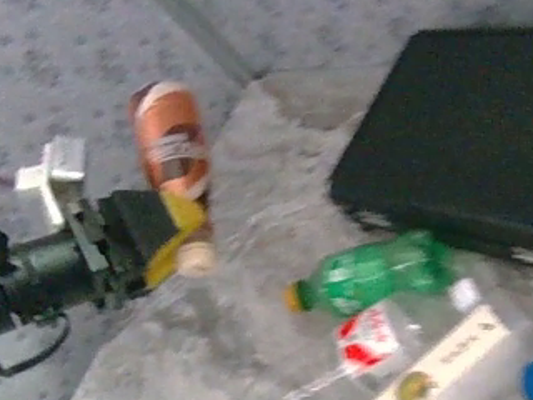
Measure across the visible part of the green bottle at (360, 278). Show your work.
True size: about 16.1 cm
Endpoints: (285, 297), (450, 256)
Apparent size = sqrt((450 - 285)^2 + (297 - 256)^2) = 170 px
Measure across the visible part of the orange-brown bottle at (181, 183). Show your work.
True size: about 16.5 cm
Endpoints: (157, 82), (202, 273)
Apparent size = sqrt((202 - 157)^2 + (273 - 82)^2) = 196 px
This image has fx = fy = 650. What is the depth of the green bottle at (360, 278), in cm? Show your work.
Distance = focal length * true size / apparent size = 650 * 16.1 / 170 = 61.6 cm
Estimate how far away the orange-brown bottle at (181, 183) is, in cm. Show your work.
Distance = focal length * true size / apparent size = 650 * 16.5 / 196 = 54.7 cm
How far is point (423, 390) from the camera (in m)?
0.475
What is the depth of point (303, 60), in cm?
87.7
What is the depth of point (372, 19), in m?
0.731
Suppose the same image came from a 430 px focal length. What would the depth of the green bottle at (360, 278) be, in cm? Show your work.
Distance = focal length * true size / apparent size = 430 * 16.1 / 170 = 40.7 cm
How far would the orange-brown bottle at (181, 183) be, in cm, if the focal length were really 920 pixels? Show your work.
Distance = focal length * true size / apparent size = 920 * 16.5 / 196 = 77.4 cm
